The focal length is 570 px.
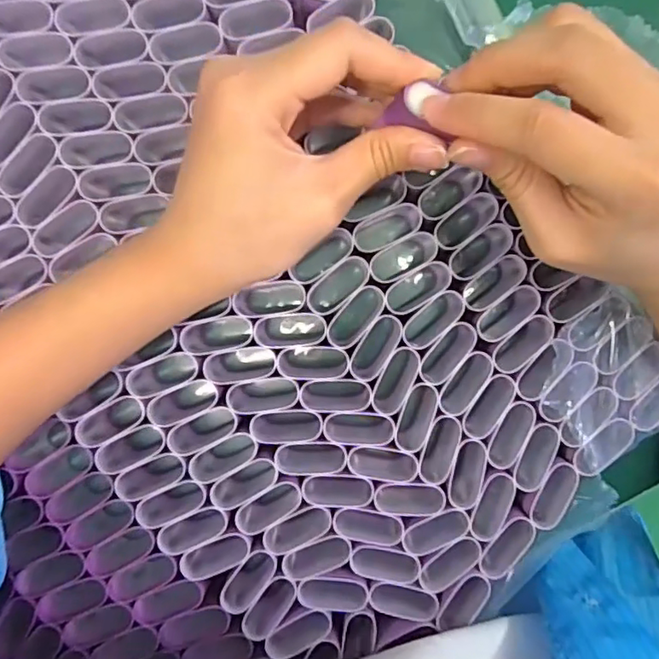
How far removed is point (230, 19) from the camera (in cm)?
26.7

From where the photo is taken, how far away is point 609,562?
0.31m

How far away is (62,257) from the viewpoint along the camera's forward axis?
0.27 meters

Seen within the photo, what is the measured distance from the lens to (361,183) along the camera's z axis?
21.6 cm

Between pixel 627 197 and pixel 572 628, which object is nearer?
pixel 627 197

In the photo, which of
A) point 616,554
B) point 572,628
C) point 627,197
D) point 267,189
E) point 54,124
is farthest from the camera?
point 616,554

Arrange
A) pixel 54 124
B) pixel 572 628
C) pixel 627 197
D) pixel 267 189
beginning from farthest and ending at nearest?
pixel 54 124 > pixel 572 628 > pixel 267 189 > pixel 627 197

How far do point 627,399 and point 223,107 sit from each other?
0.23m

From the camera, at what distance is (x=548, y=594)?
0.29 meters

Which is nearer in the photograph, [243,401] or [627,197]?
[627,197]

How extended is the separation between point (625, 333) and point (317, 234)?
6.36 inches

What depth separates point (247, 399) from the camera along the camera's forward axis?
0.31 m

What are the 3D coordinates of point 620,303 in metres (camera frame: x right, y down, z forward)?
(0.141, -0.013, 0.269)

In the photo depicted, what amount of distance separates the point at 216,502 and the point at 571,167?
0.705 ft

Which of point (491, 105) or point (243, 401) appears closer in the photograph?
point (491, 105)

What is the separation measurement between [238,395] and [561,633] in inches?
7.57

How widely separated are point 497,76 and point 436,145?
31 millimetres

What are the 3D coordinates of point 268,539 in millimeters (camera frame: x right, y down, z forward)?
(-29, 103, 285)

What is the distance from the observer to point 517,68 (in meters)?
0.19

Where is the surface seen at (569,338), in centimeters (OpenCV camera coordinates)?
(11.6, 0.4, 27.0)

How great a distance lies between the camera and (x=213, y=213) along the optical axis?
20.7cm

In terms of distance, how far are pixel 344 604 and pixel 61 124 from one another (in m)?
0.28

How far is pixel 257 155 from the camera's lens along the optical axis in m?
0.20
